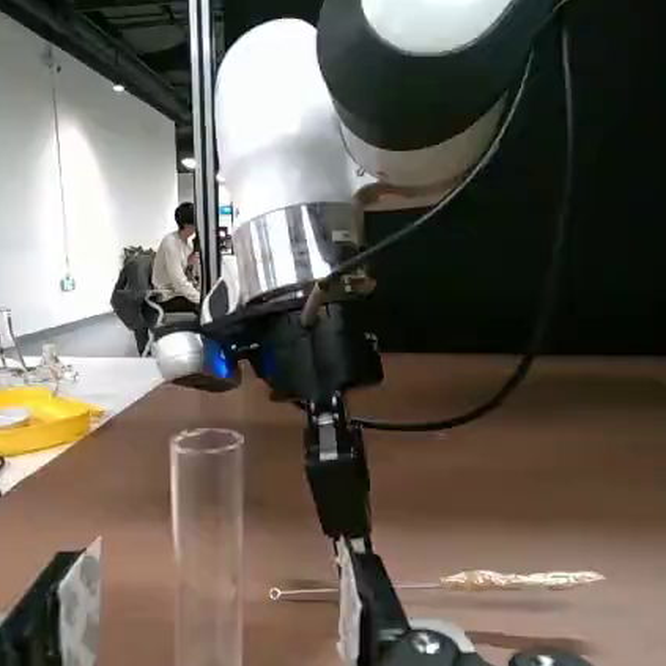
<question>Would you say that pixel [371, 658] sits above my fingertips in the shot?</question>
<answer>No.</answer>
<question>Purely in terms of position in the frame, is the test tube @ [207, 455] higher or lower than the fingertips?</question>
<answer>Higher.</answer>
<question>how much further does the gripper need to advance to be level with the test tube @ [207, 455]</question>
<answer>Approximately 1.2 cm.</answer>
